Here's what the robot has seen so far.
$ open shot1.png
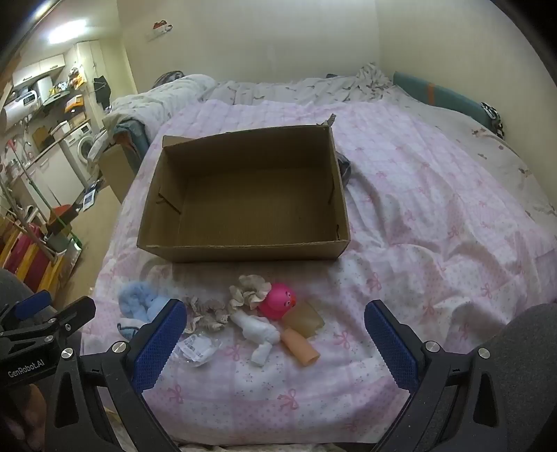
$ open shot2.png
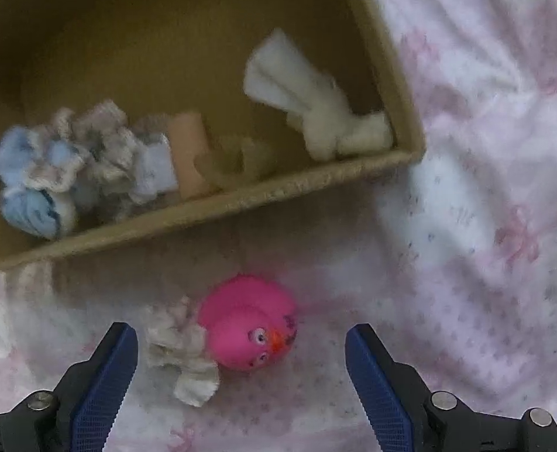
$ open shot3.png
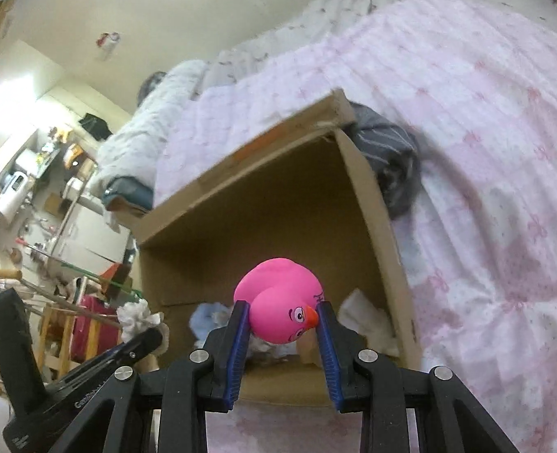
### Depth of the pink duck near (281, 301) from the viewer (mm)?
~107 millimeters

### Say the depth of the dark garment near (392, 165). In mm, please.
~238 millimeters

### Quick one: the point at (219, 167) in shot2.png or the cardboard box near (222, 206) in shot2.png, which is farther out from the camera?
The point at (219, 167) in shot2.png

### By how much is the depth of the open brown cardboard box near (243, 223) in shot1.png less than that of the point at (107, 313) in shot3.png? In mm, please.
1174 millimeters

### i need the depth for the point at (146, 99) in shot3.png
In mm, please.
~998 millimeters

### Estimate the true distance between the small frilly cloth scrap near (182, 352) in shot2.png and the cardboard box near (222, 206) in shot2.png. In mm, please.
~84 millimeters

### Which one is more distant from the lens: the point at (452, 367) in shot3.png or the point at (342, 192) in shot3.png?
The point at (342, 192) in shot3.png

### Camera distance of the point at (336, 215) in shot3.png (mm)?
~257 millimeters

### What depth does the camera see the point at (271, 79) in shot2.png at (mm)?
~159 millimeters

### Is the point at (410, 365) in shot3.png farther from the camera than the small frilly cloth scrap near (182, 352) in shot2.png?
No

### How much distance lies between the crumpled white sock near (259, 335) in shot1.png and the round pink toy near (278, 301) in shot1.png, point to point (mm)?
~45 millimeters

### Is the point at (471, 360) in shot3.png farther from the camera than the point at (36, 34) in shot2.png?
No

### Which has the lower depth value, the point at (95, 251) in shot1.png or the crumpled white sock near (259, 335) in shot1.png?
The crumpled white sock near (259, 335) in shot1.png

